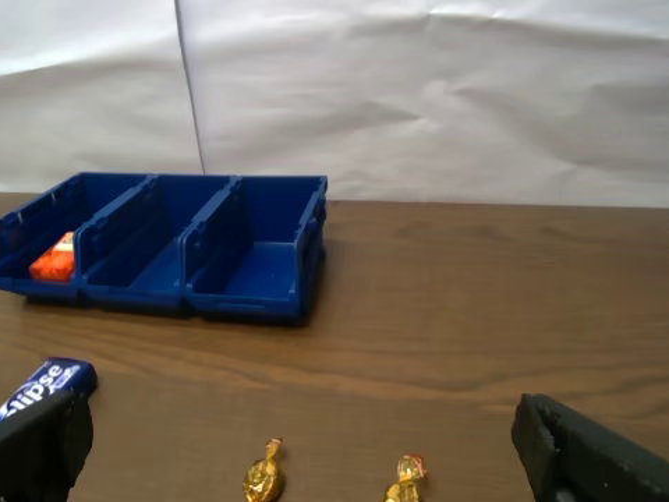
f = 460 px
Query: How far does the white backdrop at (423, 84) lie from the point of view of this shot? Give it in inches.
Result: About 20.7 inches.
Query: quick check: the tray at (165, 265) or the point at (514, 412) closer to cam?
Result: The point at (514, 412).
Query: Need depth of the point at (173, 296) from the camera. Give it in inches.
Result: About 14.7 inches.
Query: What distance separates the point at (255, 452) from the camera? Give it in inches.
Result: About 11.2 inches.
Query: Can you tell if the point at (148, 379) is closer to the camera than the point at (307, 442)?
Result: Nope.
